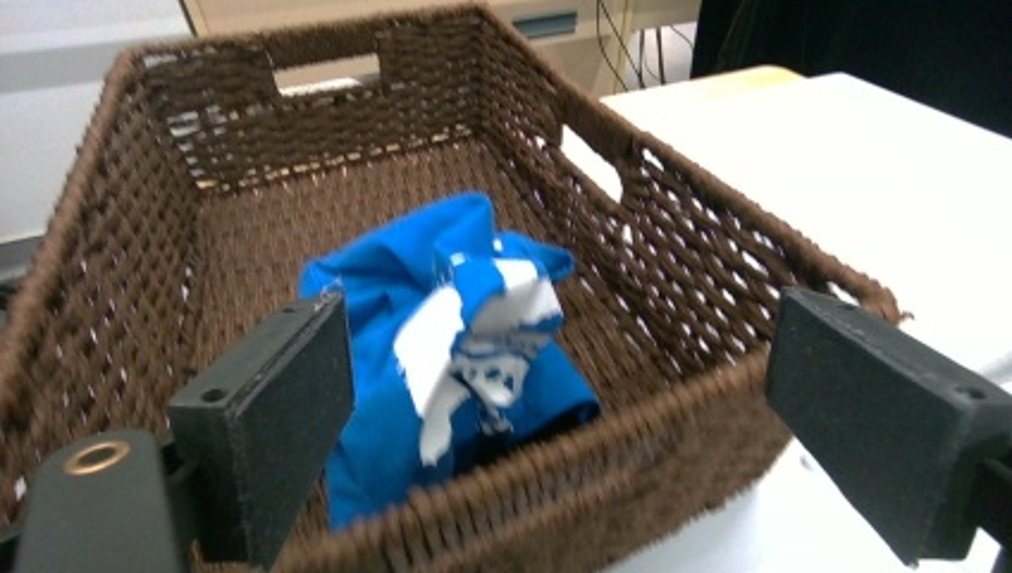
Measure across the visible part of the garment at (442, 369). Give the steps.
Real size: about 11.6 cm
Edge pixels: (380, 226), (482, 461)
Size in pixels = sqrt((482 - 380)^2 + (461 - 226)^2) = 256 px
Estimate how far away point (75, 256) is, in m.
0.20
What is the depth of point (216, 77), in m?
0.37
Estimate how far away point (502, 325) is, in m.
0.20
